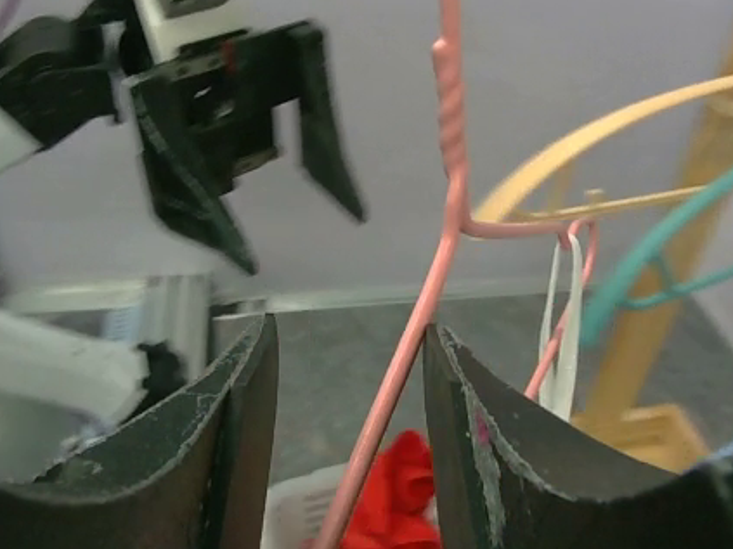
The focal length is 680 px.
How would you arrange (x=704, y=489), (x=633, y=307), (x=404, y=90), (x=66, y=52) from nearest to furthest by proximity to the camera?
(x=704, y=489)
(x=66, y=52)
(x=633, y=307)
(x=404, y=90)

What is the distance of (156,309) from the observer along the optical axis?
0.939 metres

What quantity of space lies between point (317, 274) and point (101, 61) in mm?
614

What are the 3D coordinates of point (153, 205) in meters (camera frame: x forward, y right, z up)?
(0.413, -0.131, 0.043)

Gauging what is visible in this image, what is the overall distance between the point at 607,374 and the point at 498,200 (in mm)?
304

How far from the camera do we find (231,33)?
1.299 feet

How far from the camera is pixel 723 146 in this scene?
0.506m

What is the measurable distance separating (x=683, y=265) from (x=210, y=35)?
17.27 inches

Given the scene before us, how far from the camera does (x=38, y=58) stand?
0.412 m

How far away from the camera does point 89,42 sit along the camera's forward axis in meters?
0.430

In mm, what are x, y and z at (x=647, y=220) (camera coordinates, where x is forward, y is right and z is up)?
(1056, 439, 85)

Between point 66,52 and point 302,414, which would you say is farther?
point 302,414

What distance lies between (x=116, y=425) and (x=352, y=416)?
0.283 meters

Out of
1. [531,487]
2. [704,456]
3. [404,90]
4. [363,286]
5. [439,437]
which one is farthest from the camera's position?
[363,286]

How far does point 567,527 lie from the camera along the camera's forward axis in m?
0.051

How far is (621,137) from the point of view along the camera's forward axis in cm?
94.2

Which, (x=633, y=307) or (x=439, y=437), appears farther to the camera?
(x=633, y=307)

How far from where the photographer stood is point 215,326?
93.0 cm

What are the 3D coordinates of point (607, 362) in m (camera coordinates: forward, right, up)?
(0.674, 0.238, -0.087)

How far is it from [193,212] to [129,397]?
301mm

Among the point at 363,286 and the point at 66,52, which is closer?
the point at 66,52

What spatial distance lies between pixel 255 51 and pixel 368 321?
58.6 cm

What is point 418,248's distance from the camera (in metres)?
1.021
